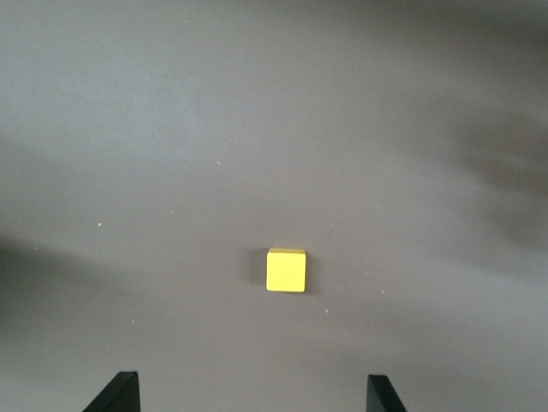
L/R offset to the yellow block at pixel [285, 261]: Right: 1.8 cm.
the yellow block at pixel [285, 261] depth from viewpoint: 50.7 cm.
